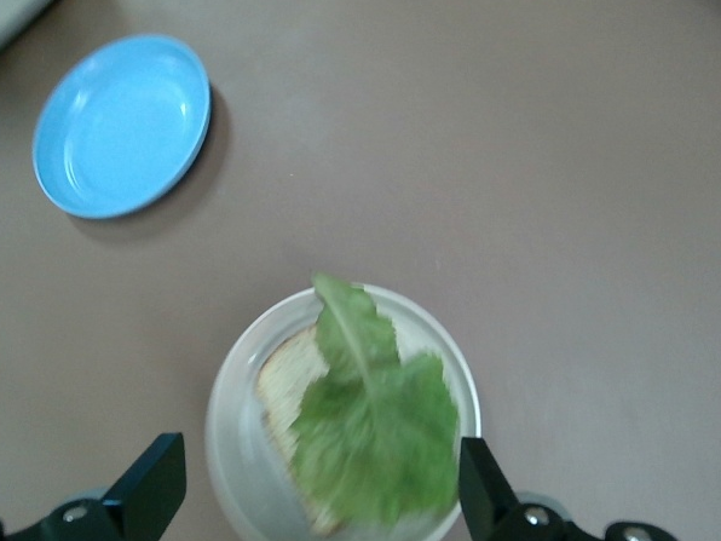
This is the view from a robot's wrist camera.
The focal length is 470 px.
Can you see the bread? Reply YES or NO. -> YES
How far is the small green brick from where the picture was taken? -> I'd need a view that shows the small green brick, and this one doesn't.
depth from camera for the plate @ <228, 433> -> 35.0 cm
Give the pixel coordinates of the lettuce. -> <374, 429>
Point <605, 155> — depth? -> 36.1 cm
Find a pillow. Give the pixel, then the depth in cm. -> The camera can't see the pillow from here.
